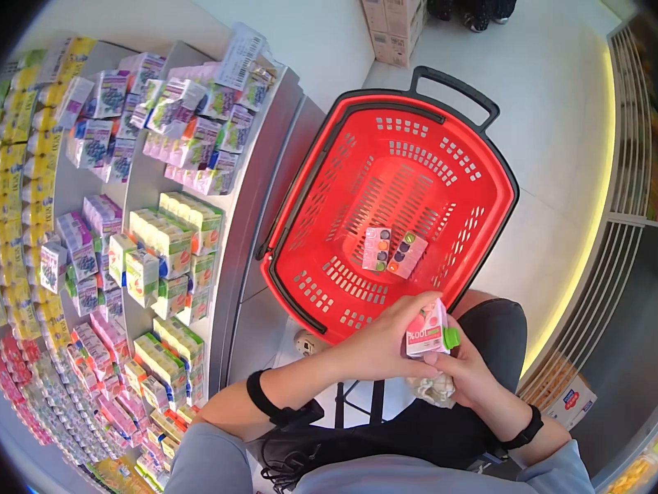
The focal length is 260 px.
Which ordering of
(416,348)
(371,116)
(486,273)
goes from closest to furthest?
(416,348), (371,116), (486,273)

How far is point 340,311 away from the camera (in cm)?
58.1

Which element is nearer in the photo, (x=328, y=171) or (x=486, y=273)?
(x=328, y=171)

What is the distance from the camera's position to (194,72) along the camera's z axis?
259mm

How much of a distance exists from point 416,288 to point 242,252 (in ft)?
1.543

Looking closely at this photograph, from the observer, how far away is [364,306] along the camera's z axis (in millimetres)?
647

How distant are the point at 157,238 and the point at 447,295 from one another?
497 millimetres

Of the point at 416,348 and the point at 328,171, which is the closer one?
the point at 416,348

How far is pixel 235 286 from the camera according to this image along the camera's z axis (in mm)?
492

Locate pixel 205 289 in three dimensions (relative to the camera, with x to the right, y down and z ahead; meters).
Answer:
(-0.232, 0.077, 0.430)

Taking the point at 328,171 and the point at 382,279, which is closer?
the point at 328,171

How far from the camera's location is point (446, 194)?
706 millimetres

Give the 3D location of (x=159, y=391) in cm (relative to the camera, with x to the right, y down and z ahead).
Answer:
(-34.3, 27.9, 35.9)

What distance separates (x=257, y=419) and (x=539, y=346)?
106.6 cm

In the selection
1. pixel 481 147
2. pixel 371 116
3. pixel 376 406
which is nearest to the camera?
pixel 481 147

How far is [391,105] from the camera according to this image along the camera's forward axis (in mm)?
405

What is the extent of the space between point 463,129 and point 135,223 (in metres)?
0.588

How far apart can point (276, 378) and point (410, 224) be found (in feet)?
2.015

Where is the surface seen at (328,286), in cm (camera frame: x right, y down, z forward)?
(-0.1, 10.2, 64.9)

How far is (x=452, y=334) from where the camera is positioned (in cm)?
26.1

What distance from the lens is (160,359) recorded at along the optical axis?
40.7 cm

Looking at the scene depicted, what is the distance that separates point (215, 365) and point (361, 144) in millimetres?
613

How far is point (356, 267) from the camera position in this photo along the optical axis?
799 millimetres
